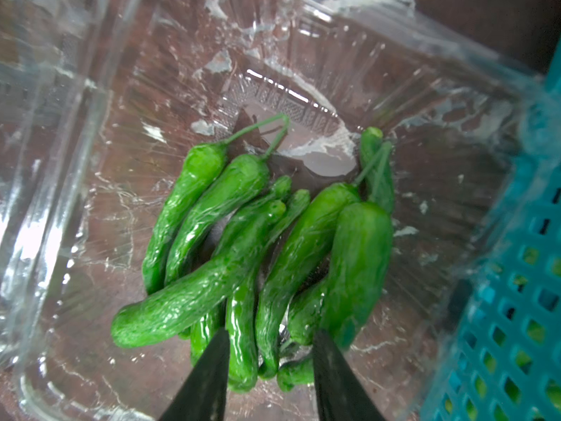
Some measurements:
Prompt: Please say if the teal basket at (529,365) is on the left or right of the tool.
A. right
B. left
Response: A

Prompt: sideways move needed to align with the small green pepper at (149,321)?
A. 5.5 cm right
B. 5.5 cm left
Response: B

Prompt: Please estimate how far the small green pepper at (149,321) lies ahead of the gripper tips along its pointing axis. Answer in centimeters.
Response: 1.2 cm

